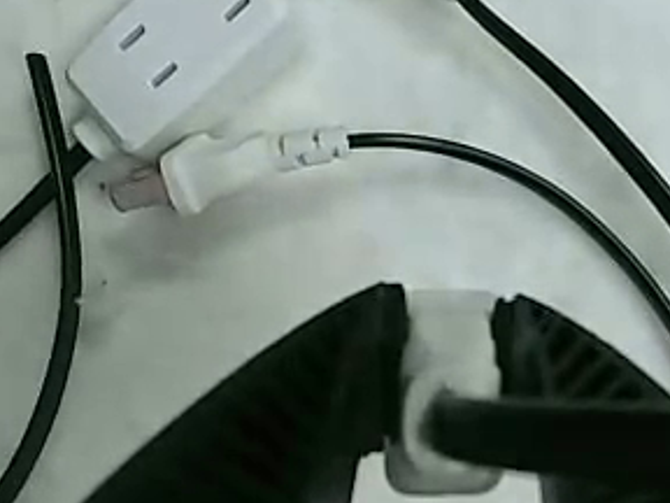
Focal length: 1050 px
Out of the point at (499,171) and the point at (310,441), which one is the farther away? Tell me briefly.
The point at (499,171) is further away.
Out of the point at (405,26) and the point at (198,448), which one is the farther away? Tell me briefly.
The point at (405,26) is further away.
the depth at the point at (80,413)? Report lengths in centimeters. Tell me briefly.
The camera is 24.8 cm from the point at (80,413).
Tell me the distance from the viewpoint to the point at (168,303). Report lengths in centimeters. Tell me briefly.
Depth: 24.8 cm.
